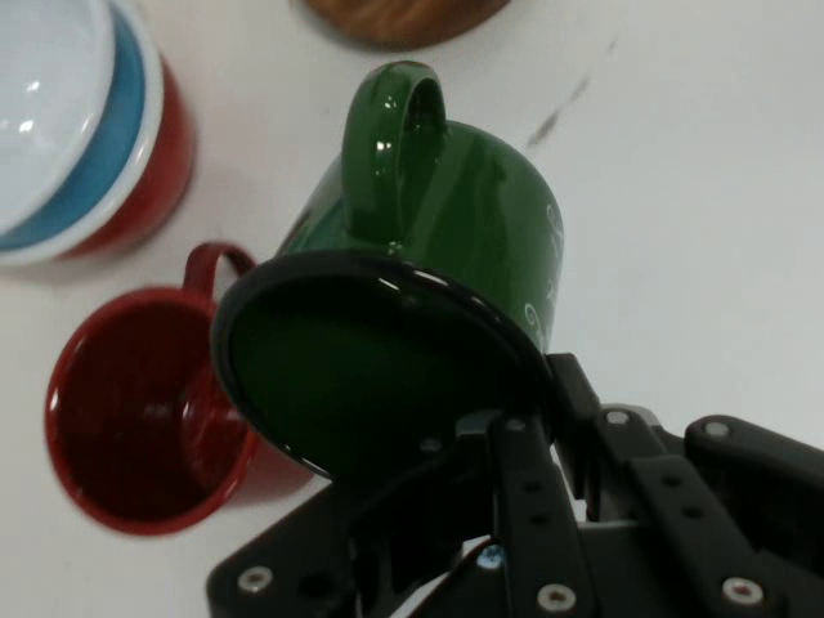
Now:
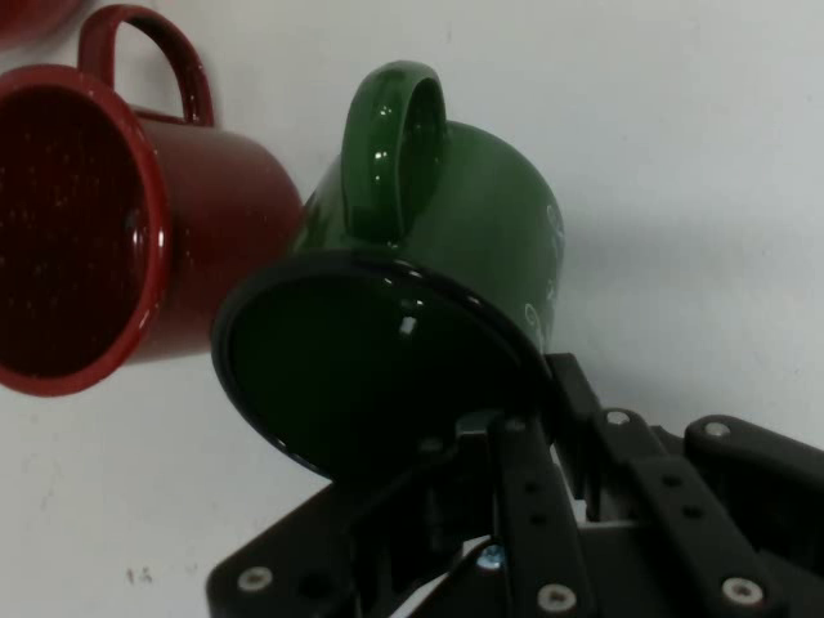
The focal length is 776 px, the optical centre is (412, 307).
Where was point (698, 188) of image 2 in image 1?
[637, 400]
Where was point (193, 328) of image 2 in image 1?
[257, 490]
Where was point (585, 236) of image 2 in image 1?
hidden
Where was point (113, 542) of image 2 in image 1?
out of view
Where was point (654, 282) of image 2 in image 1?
hidden
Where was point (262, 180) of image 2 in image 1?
hidden
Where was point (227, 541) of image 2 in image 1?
out of view
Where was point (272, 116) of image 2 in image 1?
hidden
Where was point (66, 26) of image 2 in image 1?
[143, 239]
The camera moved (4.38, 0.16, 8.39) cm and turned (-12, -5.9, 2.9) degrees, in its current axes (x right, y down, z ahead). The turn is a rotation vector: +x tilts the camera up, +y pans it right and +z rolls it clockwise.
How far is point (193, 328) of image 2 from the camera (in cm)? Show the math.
In image 1: (257, 490)
Lens distortion: small
Without the rotation = (257, 490) rotated by (12, 5.9, -2.9) degrees = (347, 328)
Shift in x = 347 − 193 = 154 px
Pixels from centre = 347 − 412 = -65 px
Depth = (focal length × move right − pixels from centre × move ahead) / shift = (776 × 4.38 − (-65) × 8.39) / 154 = (3398.88 − (-545.35)) / 154 = 3944.23 / 154 = 25.6 cm
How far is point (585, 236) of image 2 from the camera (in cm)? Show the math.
In image 1: hidden, so can't triangulate
Depth ≈ 26.3 cm
